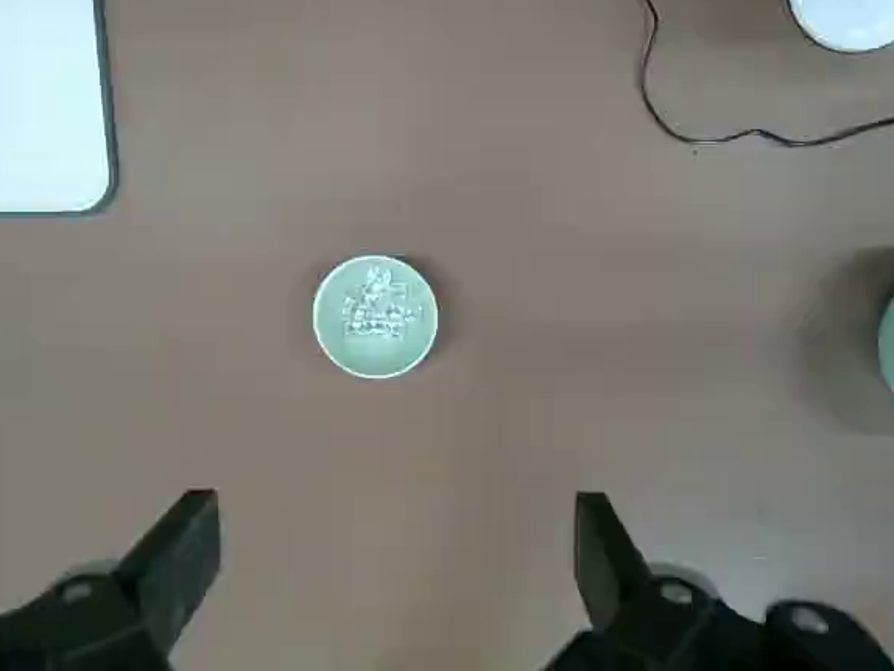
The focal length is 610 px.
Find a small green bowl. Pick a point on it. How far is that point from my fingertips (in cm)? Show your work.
Where the fingertips would meet: pixel (400, 502), depth ≈ 15.6 cm
Small green bowl: pixel (376, 312), depth ≈ 62.3 cm
Ahead = object depth - fingertip depth = 62.3 - 15.6 = 46.7 cm
Right of the fingertips ≈ -5.0 cm
Down from the fingertips ≈ -4.4 cm
Total distance = √(ahead² + right² + down²) = √(46.7² + (-5.0)² + (-4.4)²) = 47.2 cm
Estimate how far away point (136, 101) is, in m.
0.605
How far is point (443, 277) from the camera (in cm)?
62.8
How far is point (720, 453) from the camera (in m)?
0.650
